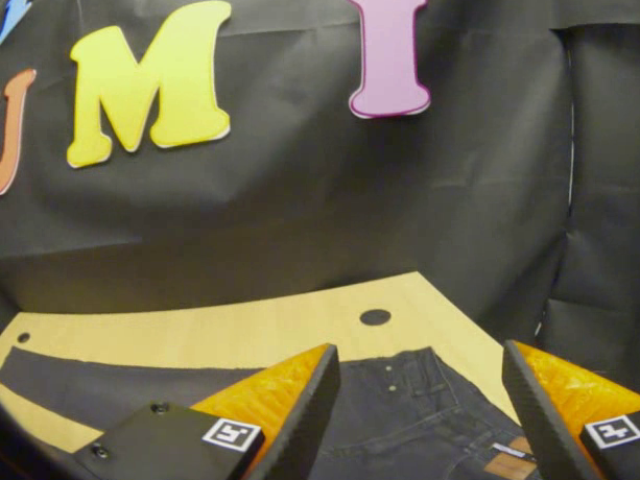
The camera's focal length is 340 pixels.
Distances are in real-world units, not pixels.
The straight-line distance between point (152,122) and point (369,253) is 49.8 centimetres.
For point (403,414) versus point (369,253), closer to the camera is point (403,414).
Point (519,130) has a depth from the camera of 58.0 centimetres.
Measured from the camera, the closer of point (152,122) and point (437,363) is point (437,363).
The z-distance from the camera to point (511,72) is 53.8 centimetres.
